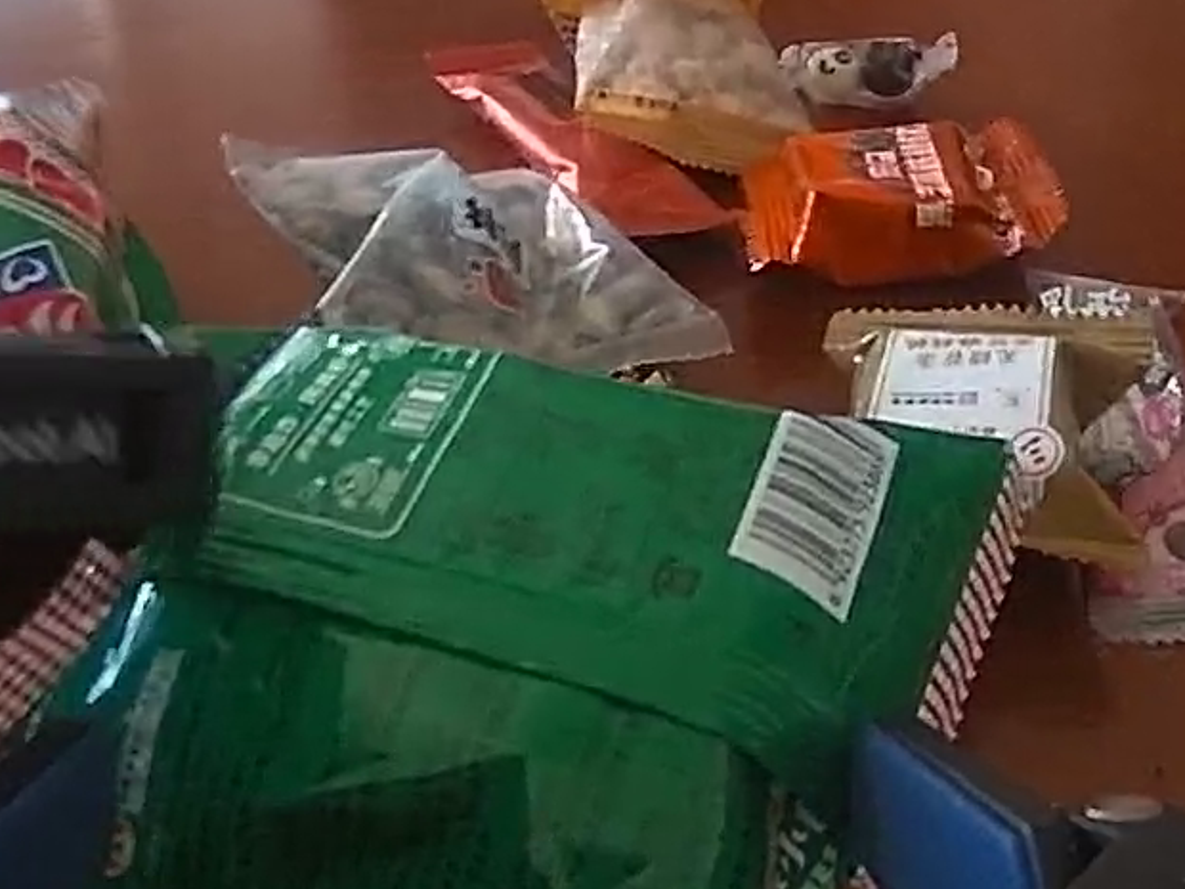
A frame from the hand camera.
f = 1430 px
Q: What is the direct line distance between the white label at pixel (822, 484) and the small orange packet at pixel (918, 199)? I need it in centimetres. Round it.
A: I'd say 16 cm.
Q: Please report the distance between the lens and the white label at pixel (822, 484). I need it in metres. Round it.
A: Roughly 0.15 m.
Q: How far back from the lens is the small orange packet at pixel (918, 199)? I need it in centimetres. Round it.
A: Its depth is about 30 cm.
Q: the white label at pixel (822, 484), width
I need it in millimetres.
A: Around 15 mm across.
